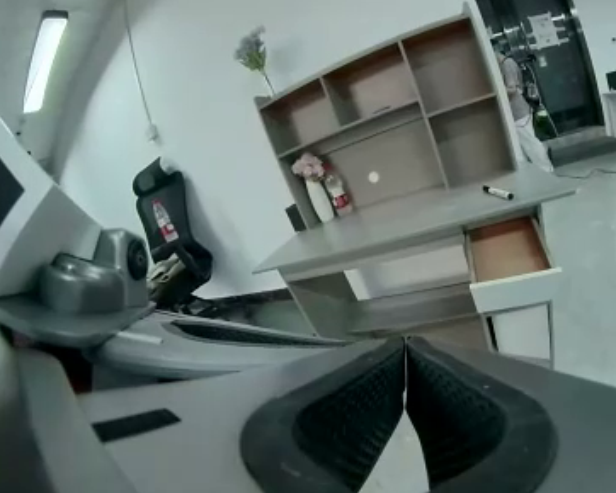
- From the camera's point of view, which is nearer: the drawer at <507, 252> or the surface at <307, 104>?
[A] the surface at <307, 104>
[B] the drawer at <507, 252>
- B
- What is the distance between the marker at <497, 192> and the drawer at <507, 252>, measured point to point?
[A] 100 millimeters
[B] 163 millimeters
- B
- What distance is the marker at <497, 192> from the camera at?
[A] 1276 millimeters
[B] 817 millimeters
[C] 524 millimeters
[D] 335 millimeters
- C
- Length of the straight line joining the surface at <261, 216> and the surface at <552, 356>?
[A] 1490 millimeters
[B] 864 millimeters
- A
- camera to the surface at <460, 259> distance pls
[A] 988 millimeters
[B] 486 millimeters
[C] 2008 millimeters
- A
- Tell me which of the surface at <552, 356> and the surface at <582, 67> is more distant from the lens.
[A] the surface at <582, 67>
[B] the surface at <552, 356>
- A
